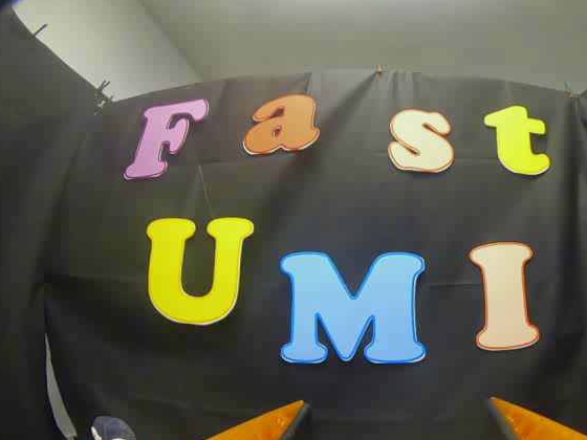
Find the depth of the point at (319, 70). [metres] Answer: 1.080 meters
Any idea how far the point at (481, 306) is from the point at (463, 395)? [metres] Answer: 0.259 meters
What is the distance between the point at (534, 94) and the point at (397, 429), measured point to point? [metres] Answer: 1.240 meters
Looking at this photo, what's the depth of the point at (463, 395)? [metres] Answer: 0.634 meters
